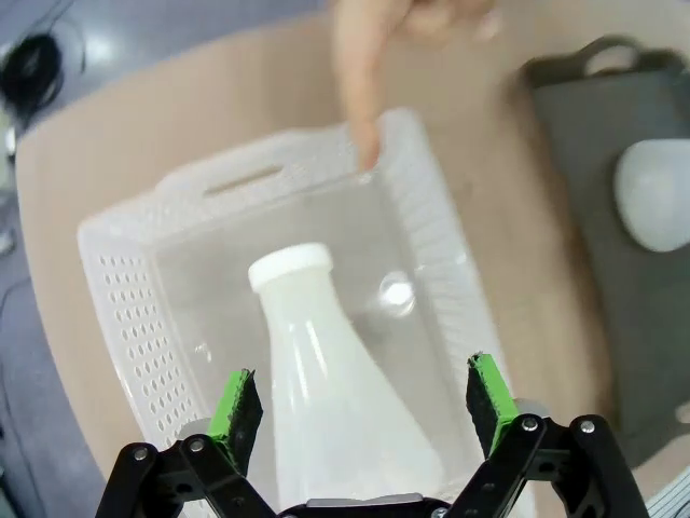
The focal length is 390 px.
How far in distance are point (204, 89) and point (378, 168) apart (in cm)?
15.8

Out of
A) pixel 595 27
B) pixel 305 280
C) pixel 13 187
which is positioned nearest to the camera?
pixel 305 280

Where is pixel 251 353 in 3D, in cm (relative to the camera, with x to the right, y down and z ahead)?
(-6.7, 6.4, 27.1)

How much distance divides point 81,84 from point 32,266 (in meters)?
1.31

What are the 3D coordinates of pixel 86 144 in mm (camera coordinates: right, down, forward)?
(-223, -103, 274)

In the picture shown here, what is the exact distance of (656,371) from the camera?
0.947ft

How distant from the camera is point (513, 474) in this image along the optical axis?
2.92 inches

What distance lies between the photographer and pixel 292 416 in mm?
201

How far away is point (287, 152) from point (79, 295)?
213 millimetres

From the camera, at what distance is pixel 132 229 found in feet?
0.73

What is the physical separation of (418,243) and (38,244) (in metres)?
0.32

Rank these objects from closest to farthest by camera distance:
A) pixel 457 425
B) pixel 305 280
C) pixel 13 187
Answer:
1. pixel 305 280
2. pixel 457 425
3. pixel 13 187

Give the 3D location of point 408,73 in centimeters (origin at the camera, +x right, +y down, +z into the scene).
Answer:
(5.1, -15.6, 29.2)

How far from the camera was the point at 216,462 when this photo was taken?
8.6 centimetres

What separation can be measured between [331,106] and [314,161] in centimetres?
8.5

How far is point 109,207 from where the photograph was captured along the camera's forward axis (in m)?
0.27

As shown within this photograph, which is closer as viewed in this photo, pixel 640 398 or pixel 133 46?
pixel 640 398

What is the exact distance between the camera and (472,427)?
0.28 meters

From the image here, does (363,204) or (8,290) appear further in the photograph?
(8,290)

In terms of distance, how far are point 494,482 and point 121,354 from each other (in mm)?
208

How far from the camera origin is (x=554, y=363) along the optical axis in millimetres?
286

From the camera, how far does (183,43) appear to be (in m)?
1.15

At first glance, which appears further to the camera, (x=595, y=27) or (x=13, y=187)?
(x=13, y=187)
